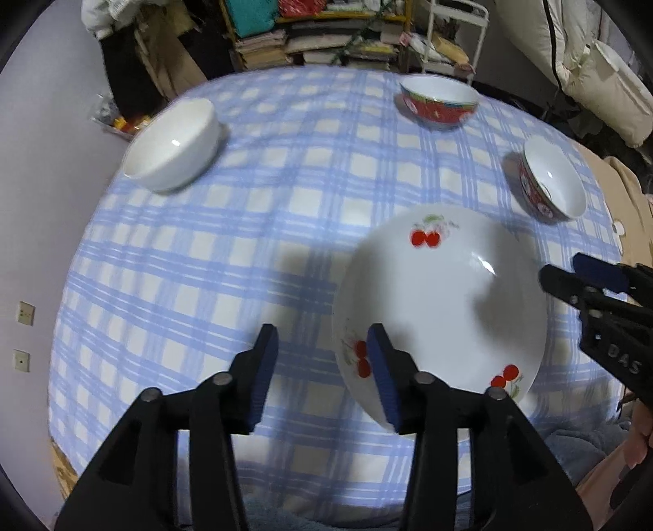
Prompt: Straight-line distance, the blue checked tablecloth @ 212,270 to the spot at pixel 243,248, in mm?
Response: 37 millimeters

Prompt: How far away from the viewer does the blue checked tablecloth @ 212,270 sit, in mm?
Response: 226 millimeters

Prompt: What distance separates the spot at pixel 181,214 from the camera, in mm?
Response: 248 millimeters

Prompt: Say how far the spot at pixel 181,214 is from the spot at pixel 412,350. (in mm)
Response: 269 millimeters

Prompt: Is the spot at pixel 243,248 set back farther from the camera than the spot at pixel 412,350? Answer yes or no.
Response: Yes

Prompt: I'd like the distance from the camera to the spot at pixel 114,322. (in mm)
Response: 211 millimeters

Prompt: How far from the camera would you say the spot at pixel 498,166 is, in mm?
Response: 246 millimeters

